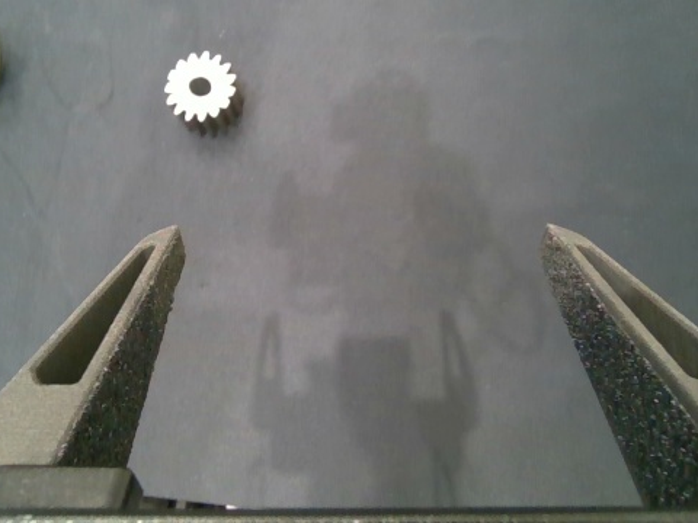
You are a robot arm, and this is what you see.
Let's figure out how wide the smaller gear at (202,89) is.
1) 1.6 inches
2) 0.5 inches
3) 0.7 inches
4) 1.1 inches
1
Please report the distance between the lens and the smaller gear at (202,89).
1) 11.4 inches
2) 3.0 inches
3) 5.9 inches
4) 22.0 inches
1
